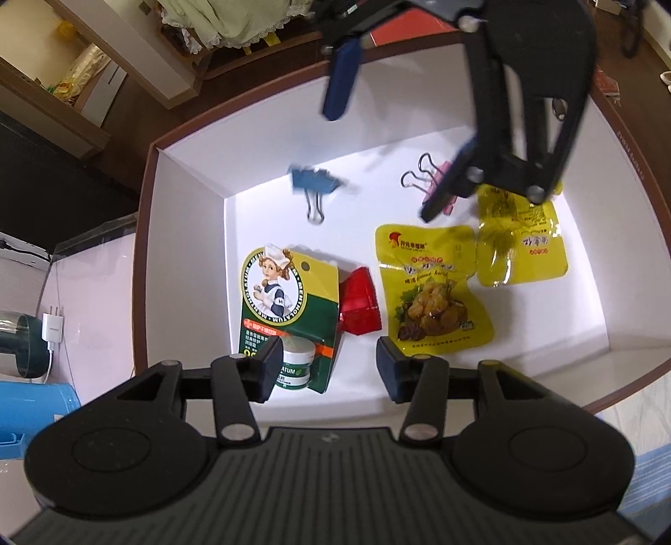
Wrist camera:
range to the spot at (202, 95): 1.628 metres
depth of the spot at (493, 329): 0.215 metres
camera range to the spot at (417, 280): 0.233 metres
the spot at (380, 265) camera distance: 0.246 metres
estimated depth of the spot at (592, 351): 0.181 metres
depth to the spot at (572, 262): 0.204 metres
